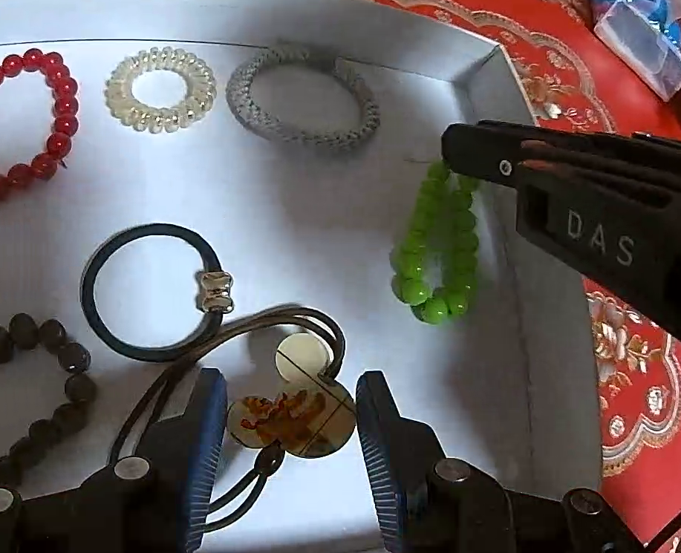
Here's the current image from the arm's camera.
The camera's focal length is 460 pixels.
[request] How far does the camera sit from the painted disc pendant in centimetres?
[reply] The painted disc pendant sits about 12.5 cm away.
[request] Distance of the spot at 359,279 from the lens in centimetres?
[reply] 16.2 cm, roughly.
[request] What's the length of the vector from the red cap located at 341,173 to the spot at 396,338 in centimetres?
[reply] The camera can't see the red cap from here.
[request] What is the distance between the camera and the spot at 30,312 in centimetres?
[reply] Roughly 11.9 cm.
